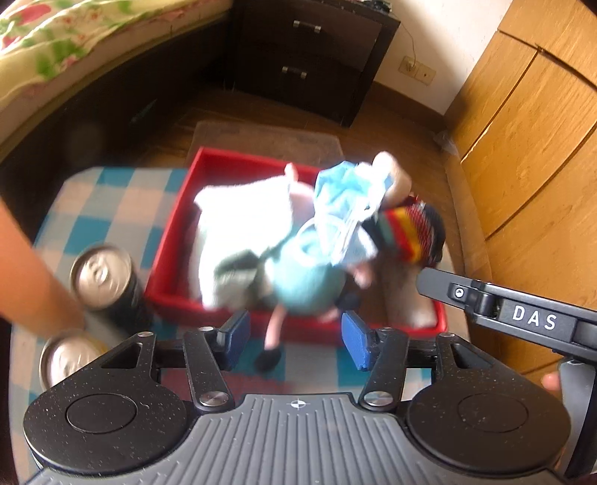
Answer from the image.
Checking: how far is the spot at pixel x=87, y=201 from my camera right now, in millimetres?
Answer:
Along the camera's viewing axis, the spot at pixel x=87, y=201 is 279 millimetres out.
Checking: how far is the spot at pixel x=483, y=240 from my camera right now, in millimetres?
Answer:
Along the camera's viewing axis, the spot at pixel x=483, y=240 is 685 millimetres out.
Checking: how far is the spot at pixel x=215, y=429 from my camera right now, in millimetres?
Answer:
Along the camera's viewing axis, the spot at pixel x=215, y=429 is 49 millimetres out.
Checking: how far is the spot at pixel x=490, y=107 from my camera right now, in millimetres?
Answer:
Along the camera's viewing axis, the spot at pixel x=490, y=107 is 730 millimetres out.
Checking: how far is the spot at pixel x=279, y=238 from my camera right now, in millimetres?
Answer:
Along the camera's viewing axis, the spot at pixel x=279, y=238 is 205 millimetres out.
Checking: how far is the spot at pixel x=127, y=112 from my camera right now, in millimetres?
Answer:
Along the camera's viewing axis, the spot at pixel x=127, y=112 is 492 millimetres out.
